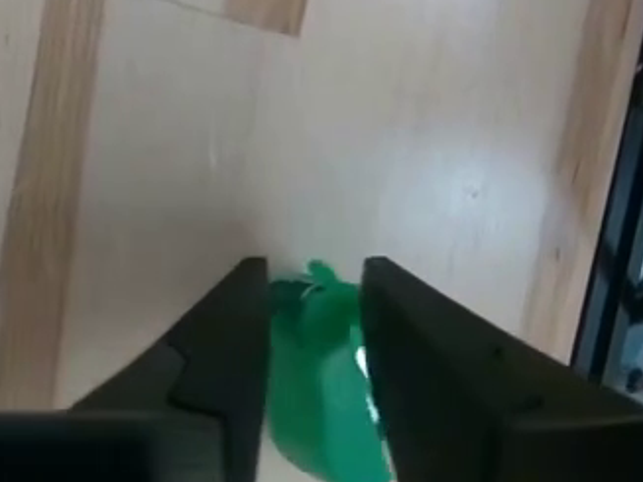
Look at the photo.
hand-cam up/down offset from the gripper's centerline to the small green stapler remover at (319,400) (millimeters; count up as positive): -13
